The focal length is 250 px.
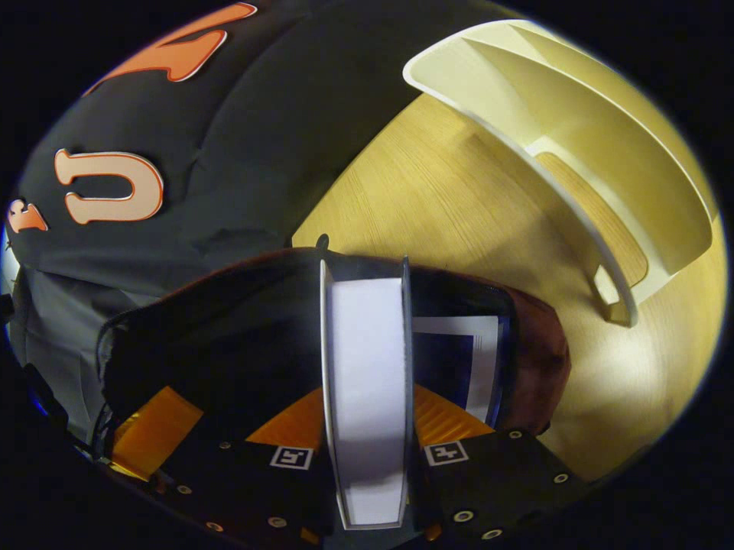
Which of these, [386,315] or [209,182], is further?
[209,182]

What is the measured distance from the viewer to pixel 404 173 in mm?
378

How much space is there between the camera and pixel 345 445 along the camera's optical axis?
85 mm

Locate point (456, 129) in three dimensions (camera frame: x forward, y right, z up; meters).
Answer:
(0.304, 0.136, 0.252)

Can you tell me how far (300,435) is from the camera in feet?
0.257

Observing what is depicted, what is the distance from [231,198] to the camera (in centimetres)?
47.2

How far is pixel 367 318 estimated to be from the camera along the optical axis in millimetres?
103

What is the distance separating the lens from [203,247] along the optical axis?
591 mm

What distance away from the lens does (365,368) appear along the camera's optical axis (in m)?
0.098

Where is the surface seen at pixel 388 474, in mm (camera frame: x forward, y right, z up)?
(80, 12, -104)

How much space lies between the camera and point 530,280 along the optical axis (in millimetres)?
228

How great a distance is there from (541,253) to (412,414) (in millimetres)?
233

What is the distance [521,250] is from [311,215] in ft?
1.644

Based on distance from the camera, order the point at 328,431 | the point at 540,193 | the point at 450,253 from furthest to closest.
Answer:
the point at 450,253 → the point at 540,193 → the point at 328,431

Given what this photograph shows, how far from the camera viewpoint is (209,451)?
2.00 inches

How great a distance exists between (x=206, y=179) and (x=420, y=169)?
39.4 cm

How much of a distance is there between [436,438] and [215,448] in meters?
0.083

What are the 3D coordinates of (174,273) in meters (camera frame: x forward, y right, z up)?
(0.563, -0.542, 0.023)

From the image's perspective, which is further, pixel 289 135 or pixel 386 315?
pixel 289 135

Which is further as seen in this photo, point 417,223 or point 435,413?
point 417,223

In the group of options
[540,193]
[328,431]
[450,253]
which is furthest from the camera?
[450,253]

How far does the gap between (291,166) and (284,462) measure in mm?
527

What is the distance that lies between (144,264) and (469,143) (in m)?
0.799
